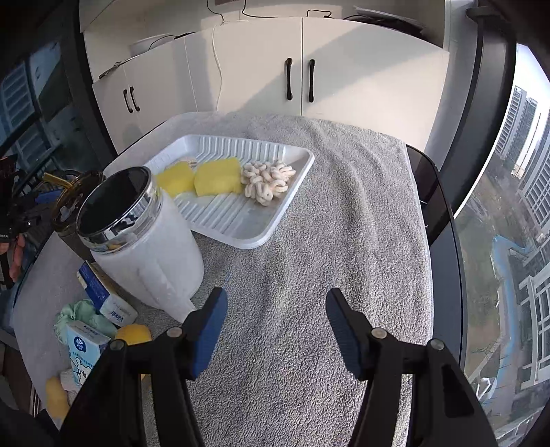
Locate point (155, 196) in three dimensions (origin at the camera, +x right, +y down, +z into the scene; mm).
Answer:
(-85, -30, 130)

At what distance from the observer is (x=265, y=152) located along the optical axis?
1.060ft

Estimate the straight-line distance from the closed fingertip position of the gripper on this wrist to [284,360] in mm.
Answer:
74

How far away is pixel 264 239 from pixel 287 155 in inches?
6.94

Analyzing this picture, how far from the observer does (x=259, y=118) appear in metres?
0.464

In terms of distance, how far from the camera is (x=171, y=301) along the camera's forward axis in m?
0.127

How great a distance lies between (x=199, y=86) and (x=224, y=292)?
0.731m

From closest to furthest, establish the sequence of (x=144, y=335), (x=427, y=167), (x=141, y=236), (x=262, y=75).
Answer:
(x=141, y=236) < (x=144, y=335) < (x=427, y=167) < (x=262, y=75)

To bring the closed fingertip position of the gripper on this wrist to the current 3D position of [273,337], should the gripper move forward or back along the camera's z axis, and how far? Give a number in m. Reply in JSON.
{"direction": "forward", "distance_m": 0.042}

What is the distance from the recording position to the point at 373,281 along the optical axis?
0.648ft

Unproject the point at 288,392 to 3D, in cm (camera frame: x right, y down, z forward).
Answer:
(1.0, 12.8, 14.1)

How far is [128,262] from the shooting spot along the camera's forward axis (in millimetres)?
121

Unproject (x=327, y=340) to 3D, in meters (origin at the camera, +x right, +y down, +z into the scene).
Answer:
(0.045, 0.090, 0.167)

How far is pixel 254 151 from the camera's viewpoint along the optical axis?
329 mm

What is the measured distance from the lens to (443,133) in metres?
0.393

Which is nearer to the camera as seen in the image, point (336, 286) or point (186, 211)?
point (336, 286)

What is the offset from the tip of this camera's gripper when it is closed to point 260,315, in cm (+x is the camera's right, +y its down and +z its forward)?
(-1.5, 3.3, 5.5)

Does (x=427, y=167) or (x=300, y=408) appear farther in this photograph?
(x=427, y=167)

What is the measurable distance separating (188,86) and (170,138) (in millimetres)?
305

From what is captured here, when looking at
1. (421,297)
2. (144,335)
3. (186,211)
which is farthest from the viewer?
(186,211)

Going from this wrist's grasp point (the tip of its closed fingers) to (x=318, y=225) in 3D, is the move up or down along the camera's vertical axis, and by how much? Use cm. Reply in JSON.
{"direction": "up", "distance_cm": 5.2}

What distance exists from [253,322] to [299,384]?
0.070 meters

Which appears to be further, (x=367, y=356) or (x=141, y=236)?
(x=141, y=236)

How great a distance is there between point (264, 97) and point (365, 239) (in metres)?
0.537

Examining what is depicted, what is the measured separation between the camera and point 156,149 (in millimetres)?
407

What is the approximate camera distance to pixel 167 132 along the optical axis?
0.464m

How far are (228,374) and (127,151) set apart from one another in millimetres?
582
